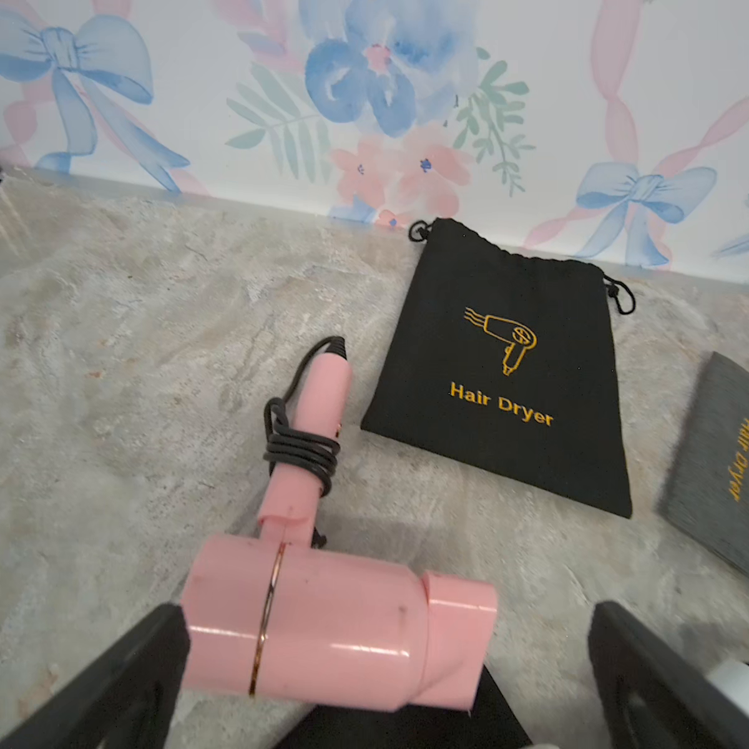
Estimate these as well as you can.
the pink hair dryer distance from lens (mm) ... 196
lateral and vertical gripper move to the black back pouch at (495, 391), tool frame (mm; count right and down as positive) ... (91, 81)
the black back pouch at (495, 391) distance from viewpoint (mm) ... 358
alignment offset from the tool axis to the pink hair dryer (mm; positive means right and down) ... (-38, 95)
